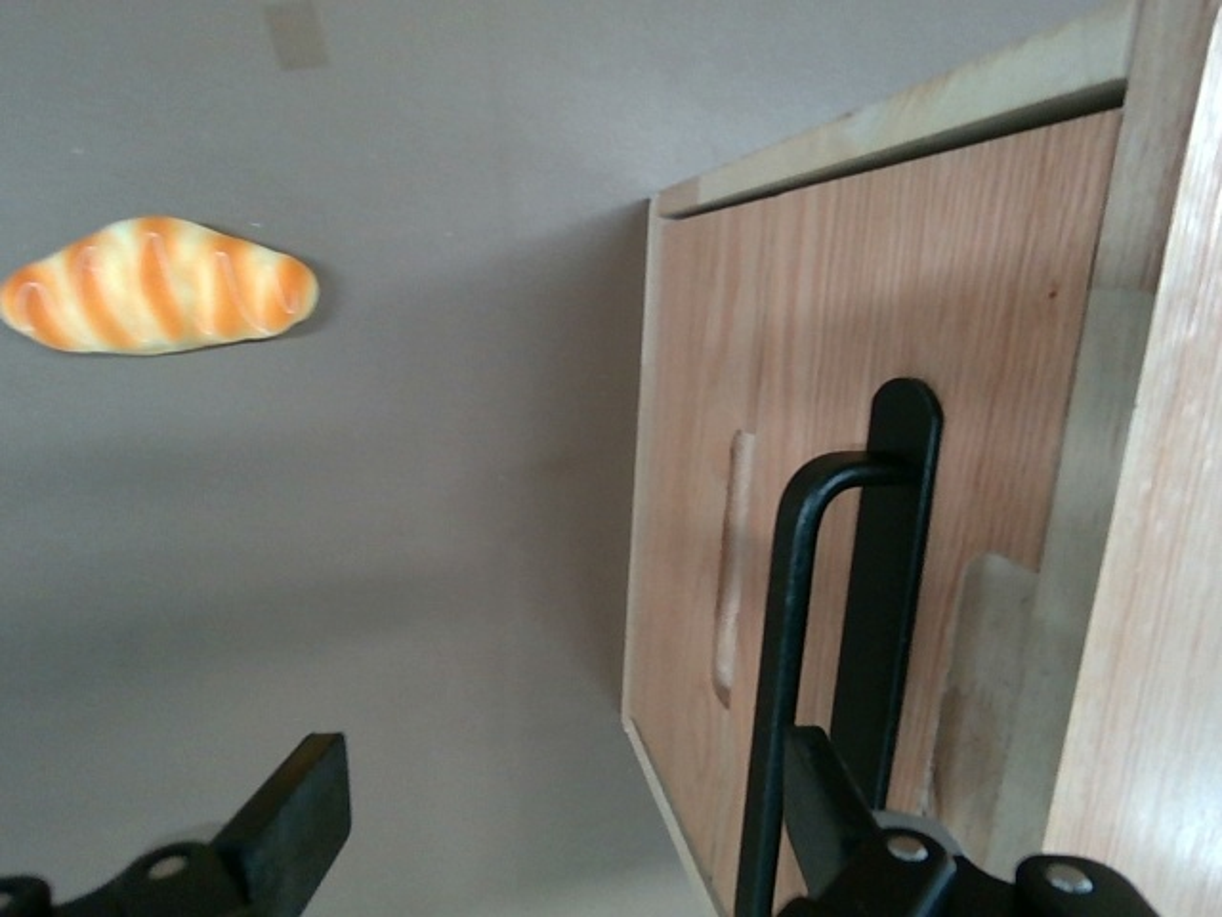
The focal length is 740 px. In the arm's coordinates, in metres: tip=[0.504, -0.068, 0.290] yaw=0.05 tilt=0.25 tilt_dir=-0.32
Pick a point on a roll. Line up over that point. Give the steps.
Roll: pixel (157, 283)
Going straight down, the gripper lands at: (481, 440)
Offset right in the picture ≈ -0.146 m
Offset up in the picture ≈ 0.091 m
Picture right, in the arm's axes = (cos(yaw), sin(yaw)) = (cos(0.05), sin(0.05)) = (0.999, 0.050)
Picture up, in the arm's axes = (-sin(yaw), cos(yaw)) = (-0.050, 0.999)
Move = offset right × picture right + offset up × picture up = -0.146 × (0.999, 0.050) + 0.091 × (-0.050, 0.999) = (-0.150, 0.084) m
Goal = tip + move = (0.504, -0.068) + (-0.150, 0.084) = (0.354, 0.016) m
Distance to move = √((-0.150)² + 0.084²) = 0.172 m
Lined up to begin with (within 0.02 m)? 0.172 ≥ 0.02, so no
